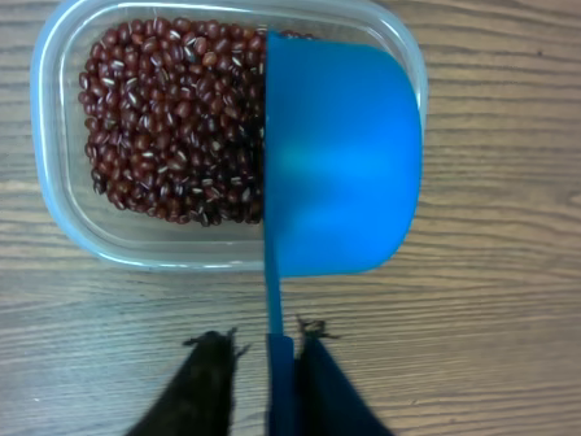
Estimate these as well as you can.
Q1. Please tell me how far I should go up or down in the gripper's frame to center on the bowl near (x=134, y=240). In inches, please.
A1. Down by 0.8 in.

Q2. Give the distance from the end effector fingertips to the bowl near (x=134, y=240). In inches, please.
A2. 4.2 in.

